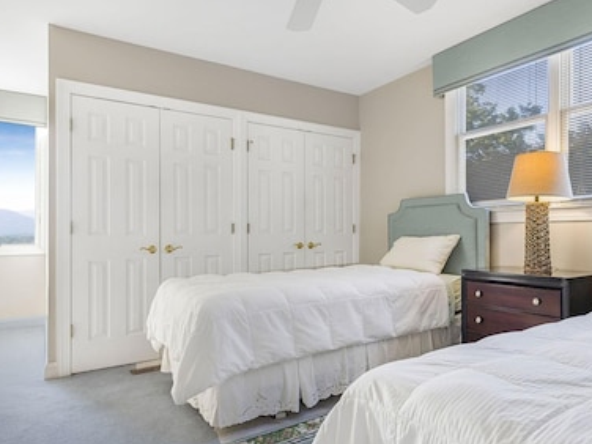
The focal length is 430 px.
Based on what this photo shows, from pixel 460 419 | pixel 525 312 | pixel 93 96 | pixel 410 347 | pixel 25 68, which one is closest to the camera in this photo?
pixel 460 419

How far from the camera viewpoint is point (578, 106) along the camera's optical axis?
2741 mm

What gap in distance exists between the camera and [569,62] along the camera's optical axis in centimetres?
281

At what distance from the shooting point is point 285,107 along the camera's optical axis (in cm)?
439

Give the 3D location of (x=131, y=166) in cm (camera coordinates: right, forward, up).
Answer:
(-131, 360, 45)

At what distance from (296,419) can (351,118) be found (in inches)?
133

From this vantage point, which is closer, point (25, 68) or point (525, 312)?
point (525, 312)

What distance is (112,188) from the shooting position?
353 centimetres

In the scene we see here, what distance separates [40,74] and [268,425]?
4.18 meters

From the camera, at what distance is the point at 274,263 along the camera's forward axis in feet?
13.9

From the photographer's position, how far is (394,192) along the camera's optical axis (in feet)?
14.2

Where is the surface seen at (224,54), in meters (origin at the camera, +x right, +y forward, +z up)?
(-0.61, 3.85, 1.47)

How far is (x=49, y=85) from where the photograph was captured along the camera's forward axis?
11.0 feet

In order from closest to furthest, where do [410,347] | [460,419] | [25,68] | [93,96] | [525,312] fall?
[460,419] < [525,312] < [410,347] < [93,96] < [25,68]

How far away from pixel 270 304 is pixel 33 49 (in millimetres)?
3227

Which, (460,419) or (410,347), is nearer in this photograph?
(460,419)

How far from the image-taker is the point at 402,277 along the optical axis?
295 cm

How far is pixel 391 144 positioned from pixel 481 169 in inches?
45.0

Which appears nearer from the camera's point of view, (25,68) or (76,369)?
(76,369)

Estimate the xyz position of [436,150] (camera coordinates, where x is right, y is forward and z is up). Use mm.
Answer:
(1307, 3821, 655)

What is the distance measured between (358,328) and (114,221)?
84.5 inches

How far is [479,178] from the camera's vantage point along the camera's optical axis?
3452 mm

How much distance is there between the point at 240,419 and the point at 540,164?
2311 millimetres
